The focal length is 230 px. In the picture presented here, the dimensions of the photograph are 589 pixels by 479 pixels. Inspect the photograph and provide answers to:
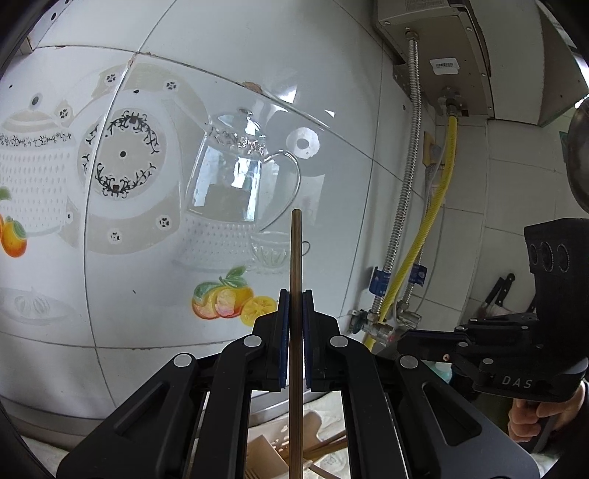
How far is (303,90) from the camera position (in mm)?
214

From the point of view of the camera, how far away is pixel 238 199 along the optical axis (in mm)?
195

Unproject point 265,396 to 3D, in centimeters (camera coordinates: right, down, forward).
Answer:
(-4.3, 22.2, 26.2)

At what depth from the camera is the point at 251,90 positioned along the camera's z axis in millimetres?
177

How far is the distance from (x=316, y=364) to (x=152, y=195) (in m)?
0.158

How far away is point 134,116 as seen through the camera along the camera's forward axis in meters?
0.119

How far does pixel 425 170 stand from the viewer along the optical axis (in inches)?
17.15

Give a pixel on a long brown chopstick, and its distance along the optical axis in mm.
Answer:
(296, 258), 130 mm

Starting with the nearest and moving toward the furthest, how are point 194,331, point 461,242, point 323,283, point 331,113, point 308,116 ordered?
point 194,331
point 308,116
point 331,113
point 323,283
point 461,242

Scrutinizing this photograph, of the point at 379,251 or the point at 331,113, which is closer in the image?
the point at 331,113

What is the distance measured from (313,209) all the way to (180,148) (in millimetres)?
158

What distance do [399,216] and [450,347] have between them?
0.239 m

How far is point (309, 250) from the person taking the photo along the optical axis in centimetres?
26.5

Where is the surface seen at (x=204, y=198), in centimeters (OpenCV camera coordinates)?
(-7.5, -3.3, 17.5)

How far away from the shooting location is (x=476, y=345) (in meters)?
0.105

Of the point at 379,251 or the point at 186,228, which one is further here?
the point at 379,251

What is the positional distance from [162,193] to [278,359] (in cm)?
14.6

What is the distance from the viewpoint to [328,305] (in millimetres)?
313
